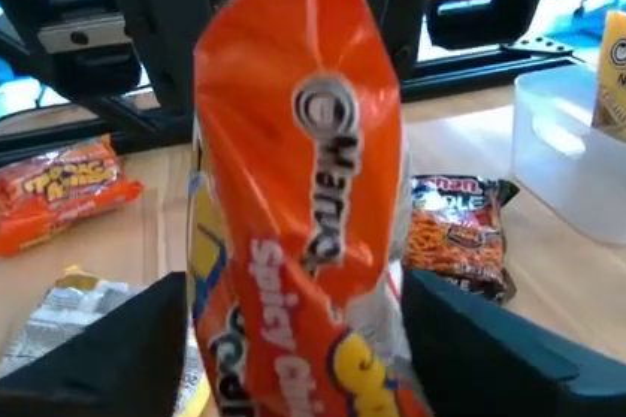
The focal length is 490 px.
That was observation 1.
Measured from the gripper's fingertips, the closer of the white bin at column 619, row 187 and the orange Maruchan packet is the white bin.
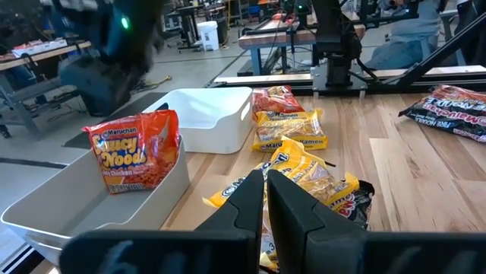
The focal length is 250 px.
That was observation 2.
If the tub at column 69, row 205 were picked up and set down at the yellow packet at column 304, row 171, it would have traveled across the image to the right.
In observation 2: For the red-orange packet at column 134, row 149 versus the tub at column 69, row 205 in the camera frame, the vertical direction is up.
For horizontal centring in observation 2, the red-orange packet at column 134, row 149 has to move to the right.
